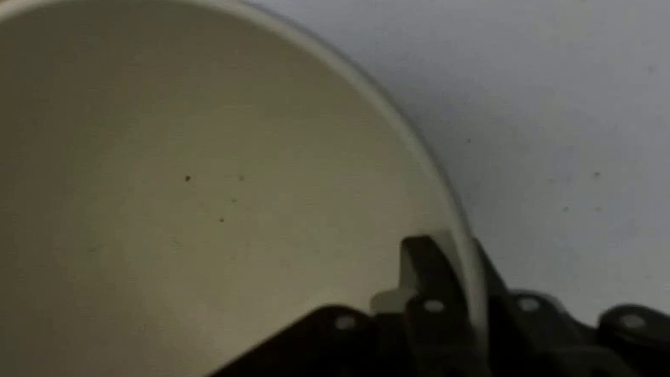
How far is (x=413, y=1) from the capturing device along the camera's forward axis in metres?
0.175

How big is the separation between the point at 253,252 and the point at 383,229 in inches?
1.84

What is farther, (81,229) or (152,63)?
(81,229)

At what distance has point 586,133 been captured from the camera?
0.183 meters

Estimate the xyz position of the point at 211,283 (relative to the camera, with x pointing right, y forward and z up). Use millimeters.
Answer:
(-42, 211, -32)

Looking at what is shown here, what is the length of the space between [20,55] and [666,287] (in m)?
0.196

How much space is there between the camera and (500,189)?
19.1 cm

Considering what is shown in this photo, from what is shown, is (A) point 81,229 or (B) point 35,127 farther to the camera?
(A) point 81,229

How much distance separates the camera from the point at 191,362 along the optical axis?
213 millimetres

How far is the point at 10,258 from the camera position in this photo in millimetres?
190

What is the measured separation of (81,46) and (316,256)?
9.1 centimetres

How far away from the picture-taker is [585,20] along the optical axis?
6.76 inches

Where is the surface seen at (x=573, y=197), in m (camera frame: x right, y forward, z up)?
(0.072, 0.190, -0.003)

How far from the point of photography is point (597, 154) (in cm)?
18.4

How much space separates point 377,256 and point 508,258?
4.3 cm

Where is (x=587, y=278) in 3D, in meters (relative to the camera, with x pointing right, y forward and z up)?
(0.080, 0.198, -0.029)

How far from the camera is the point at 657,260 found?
7.61 inches

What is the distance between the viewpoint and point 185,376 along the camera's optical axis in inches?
8.34

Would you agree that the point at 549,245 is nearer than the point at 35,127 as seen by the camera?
No

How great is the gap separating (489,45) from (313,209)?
7.0 centimetres

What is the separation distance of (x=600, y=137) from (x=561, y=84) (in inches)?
0.78
